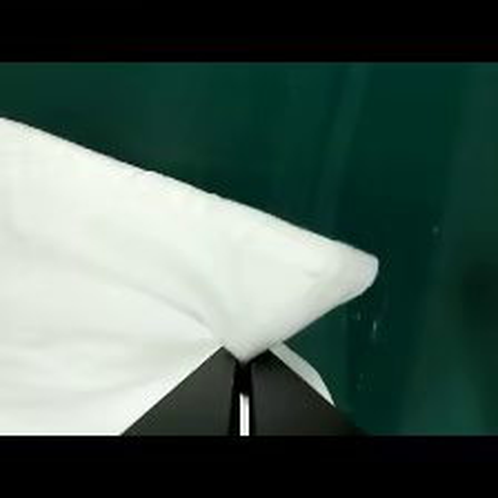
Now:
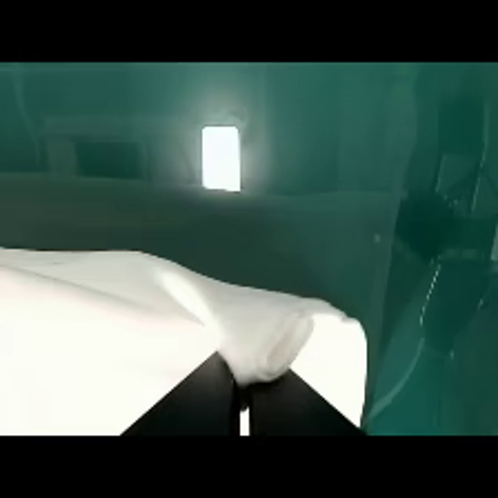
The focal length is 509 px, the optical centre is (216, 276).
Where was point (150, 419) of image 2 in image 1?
on the gripper
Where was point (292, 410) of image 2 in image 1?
on the gripper
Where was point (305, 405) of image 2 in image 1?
on the gripper
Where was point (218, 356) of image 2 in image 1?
on the gripper
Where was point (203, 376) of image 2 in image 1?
on the gripper
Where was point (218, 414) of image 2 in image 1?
on the gripper
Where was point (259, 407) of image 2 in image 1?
on the gripper
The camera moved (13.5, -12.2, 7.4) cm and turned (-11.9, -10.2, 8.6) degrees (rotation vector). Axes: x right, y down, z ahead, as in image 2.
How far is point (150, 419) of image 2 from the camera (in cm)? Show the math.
Match in image 1: it moves with the camera, so can't triangulate
Depth ≈ 11.0 cm
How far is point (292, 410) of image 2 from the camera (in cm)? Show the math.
Match in image 1: it moves with the camera, so can't triangulate
Depth ≈ 11.3 cm
